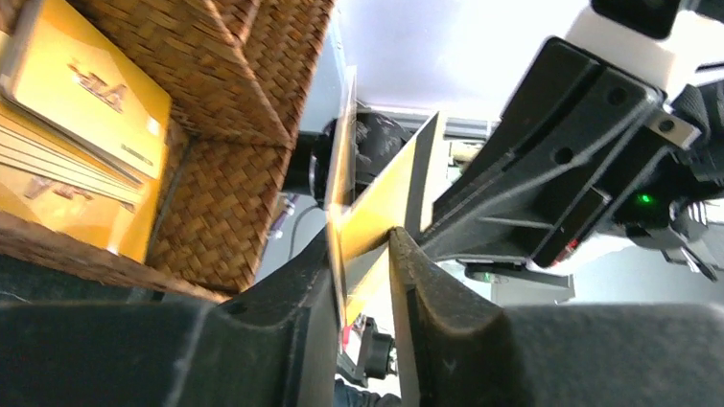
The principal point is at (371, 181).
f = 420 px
Q: Could you estimate the x, y, z coordinates of the gold card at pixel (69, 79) relative to the camera? I'd like them in cm, and the axes are x right, y down, z forward.
A: (-13.1, -4.4, 17.7)
